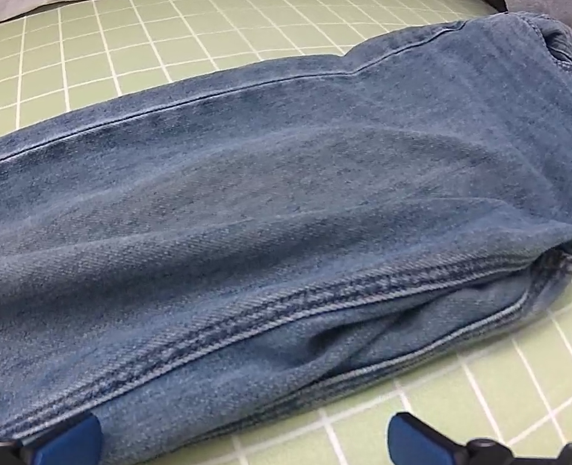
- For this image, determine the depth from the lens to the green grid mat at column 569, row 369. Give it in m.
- 0.206 meters
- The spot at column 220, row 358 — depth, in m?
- 0.163 meters
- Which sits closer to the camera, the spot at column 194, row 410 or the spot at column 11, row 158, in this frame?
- The spot at column 194, row 410
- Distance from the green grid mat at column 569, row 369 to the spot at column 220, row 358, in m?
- 0.192 meters
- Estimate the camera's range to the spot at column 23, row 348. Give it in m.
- 0.166 meters
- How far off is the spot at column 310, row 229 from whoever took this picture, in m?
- 0.197 meters
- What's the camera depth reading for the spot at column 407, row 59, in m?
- 0.323 meters
